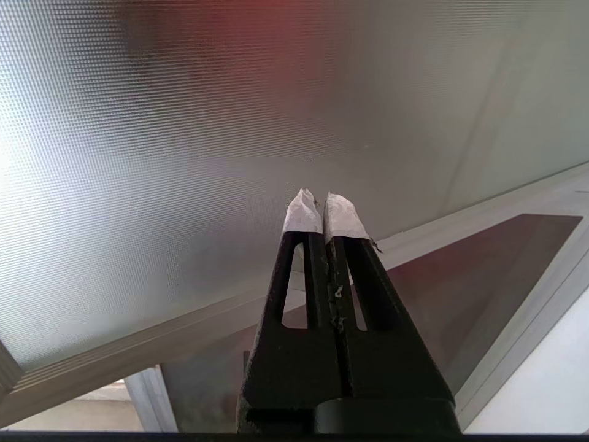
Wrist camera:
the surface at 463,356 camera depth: 63.3 cm.
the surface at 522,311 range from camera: 55.9 cm.
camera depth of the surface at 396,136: 21.4 cm.
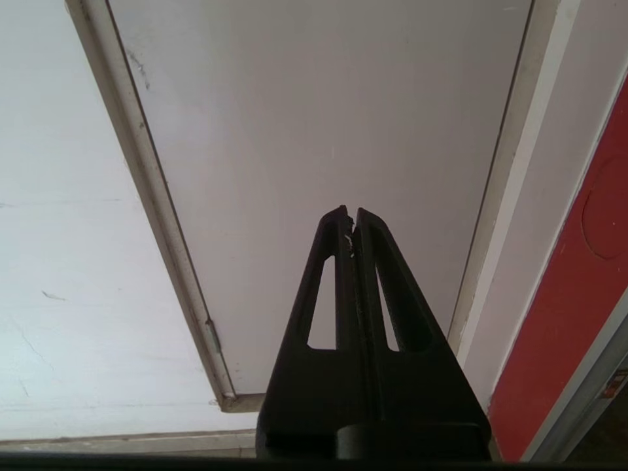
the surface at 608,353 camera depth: 58.0 cm.
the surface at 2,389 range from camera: 92.7 cm.
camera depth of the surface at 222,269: 74.4 cm.
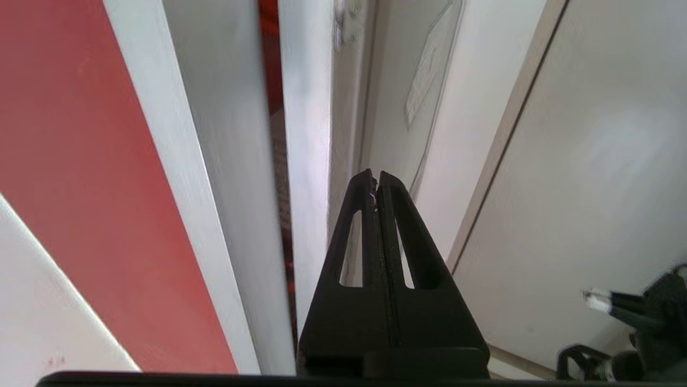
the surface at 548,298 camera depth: 97.5 cm.
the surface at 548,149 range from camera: 72.6 cm.
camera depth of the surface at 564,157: 72.3 cm.
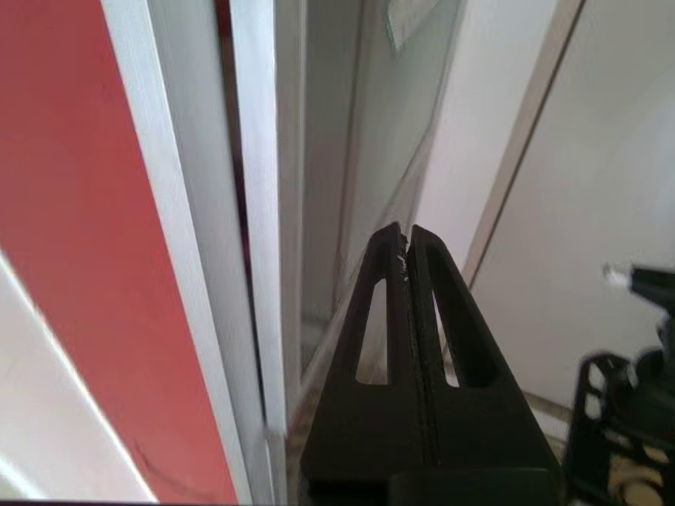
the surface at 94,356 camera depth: 41.1 cm.
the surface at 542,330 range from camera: 111.3 cm.
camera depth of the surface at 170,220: 25.7 cm.
